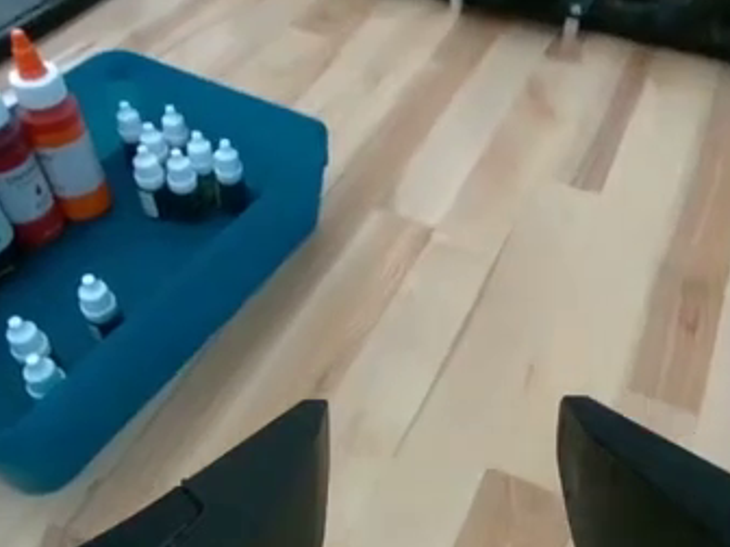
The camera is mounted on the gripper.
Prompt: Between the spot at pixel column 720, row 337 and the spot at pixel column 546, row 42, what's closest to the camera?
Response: spot at pixel column 720, row 337

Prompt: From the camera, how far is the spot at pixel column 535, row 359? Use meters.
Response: 0.386

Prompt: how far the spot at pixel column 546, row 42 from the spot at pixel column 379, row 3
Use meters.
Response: 0.164

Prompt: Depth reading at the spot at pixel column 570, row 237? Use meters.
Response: 0.452

